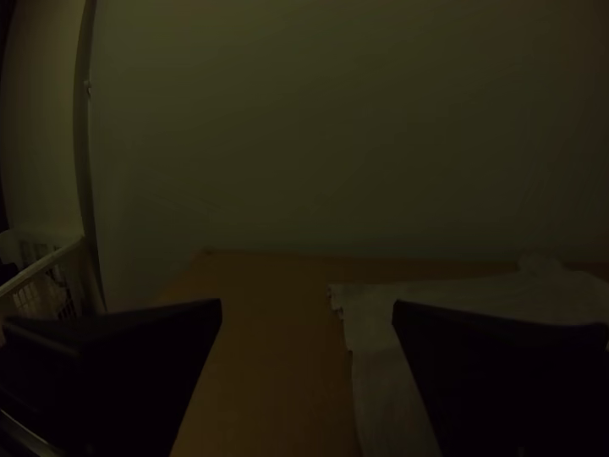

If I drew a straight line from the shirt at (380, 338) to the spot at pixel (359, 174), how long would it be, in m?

~0.324 metres

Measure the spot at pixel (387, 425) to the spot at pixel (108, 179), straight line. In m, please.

~0.741 metres

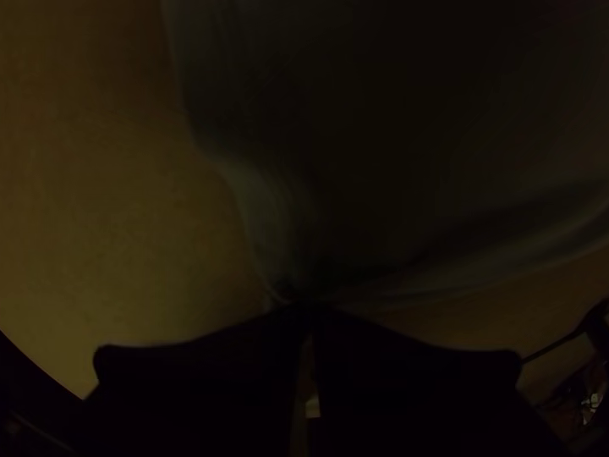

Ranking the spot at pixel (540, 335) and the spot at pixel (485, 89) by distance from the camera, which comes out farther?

the spot at pixel (540, 335)

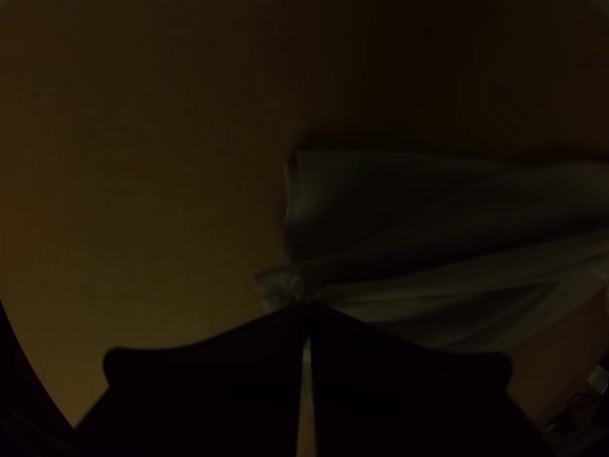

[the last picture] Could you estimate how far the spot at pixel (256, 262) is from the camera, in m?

~0.186 metres

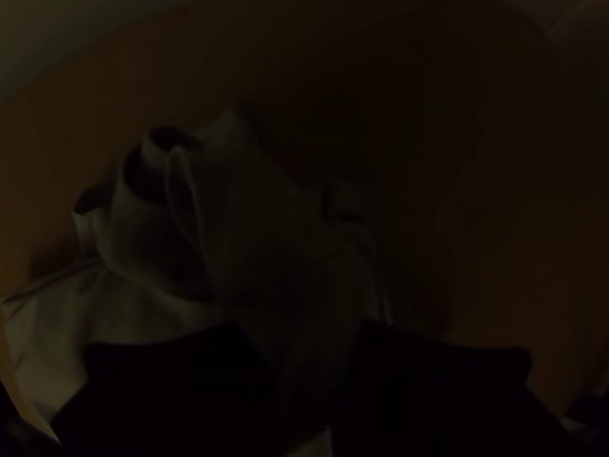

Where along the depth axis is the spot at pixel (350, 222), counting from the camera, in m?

~0.161 metres

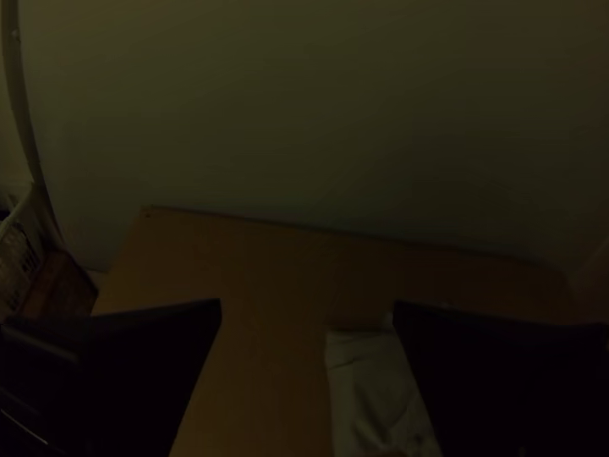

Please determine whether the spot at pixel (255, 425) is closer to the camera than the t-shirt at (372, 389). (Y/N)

Y

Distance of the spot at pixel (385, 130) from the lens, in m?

~0.454 metres

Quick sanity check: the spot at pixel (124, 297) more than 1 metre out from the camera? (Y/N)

N

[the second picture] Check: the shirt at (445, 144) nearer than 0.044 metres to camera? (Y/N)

N

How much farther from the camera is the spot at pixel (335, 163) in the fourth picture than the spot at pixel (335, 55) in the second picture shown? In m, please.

0.156 metres

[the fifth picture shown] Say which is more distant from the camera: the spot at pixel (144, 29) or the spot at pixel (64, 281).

the spot at pixel (64, 281)

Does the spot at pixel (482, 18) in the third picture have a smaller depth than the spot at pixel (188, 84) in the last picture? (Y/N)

Y

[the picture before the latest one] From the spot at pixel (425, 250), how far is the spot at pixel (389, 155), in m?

~0.081 metres

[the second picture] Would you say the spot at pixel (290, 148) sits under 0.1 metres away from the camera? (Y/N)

Y

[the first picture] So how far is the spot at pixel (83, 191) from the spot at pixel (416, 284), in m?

~0.848 metres

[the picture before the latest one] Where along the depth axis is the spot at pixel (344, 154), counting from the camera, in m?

~0.220 metres

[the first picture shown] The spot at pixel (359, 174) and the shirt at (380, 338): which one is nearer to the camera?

the shirt at (380, 338)

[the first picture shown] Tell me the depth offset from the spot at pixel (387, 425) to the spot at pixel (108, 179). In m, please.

~0.387 metres

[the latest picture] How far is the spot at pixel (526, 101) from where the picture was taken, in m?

~0.369 metres

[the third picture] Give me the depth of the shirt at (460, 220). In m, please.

~0.169 metres

